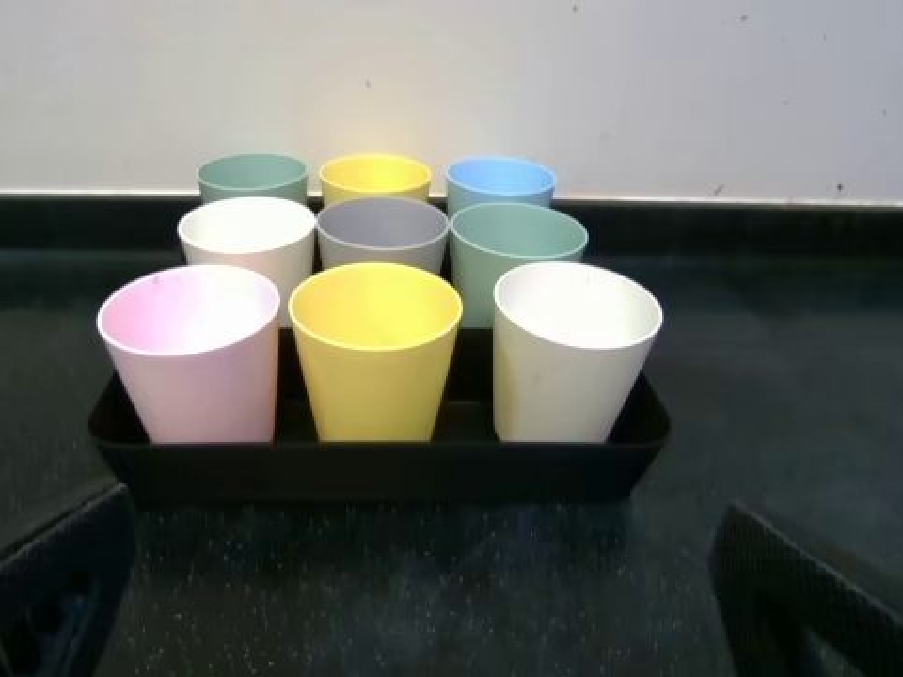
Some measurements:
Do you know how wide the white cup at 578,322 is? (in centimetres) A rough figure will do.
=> 6cm
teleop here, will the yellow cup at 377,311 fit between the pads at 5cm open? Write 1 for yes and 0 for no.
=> 0
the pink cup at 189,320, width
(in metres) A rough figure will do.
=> 0.07m
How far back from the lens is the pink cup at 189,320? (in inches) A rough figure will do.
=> 11in
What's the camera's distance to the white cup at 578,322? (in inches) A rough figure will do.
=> 12in
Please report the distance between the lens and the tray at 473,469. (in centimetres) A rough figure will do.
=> 27cm
